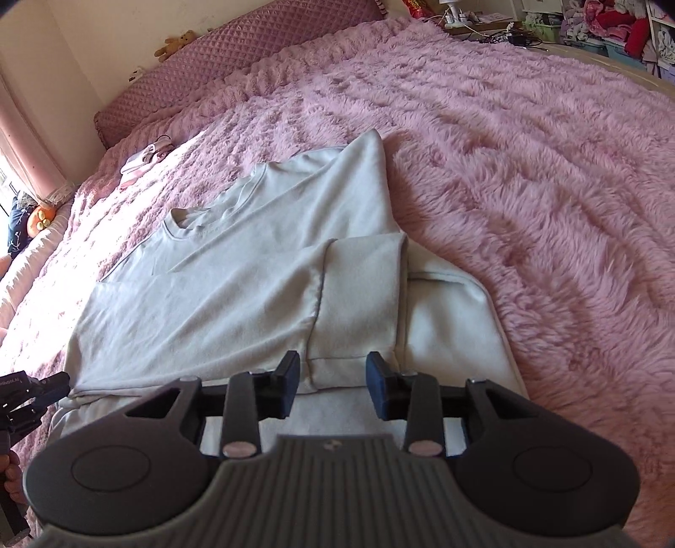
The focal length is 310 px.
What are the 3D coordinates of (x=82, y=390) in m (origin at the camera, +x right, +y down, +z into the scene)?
(-0.284, 0.120, 0.260)

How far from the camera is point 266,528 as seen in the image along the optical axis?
0.04 meters

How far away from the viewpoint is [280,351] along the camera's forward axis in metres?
0.20

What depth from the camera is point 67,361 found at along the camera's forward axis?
31.3 cm

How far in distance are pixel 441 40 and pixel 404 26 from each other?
0.44 metres

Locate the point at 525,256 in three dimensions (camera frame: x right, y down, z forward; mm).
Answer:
(120, -18, 173)

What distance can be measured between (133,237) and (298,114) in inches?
17.41

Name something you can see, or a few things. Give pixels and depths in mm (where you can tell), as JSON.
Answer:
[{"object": "orange plush toy", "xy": [40, 217]}, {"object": "folded sleeve", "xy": [359, 304], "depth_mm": 202}]

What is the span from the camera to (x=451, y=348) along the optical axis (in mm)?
158

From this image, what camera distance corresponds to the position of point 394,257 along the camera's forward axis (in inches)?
8.41

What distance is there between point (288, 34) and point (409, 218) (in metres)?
1.83

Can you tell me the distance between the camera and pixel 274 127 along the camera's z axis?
0.65 meters

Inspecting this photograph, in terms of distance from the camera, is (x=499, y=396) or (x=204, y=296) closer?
(x=499, y=396)

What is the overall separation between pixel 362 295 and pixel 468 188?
12.6cm

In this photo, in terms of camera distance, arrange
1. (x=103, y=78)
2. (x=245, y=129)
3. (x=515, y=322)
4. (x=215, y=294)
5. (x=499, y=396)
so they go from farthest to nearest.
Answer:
1. (x=103, y=78)
2. (x=245, y=129)
3. (x=215, y=294)
4. (x=515, y=322)
5. (x=499, y=396)

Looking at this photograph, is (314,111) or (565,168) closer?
(565,168)

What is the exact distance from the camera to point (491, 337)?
0.15m

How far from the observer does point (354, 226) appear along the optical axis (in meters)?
0.26
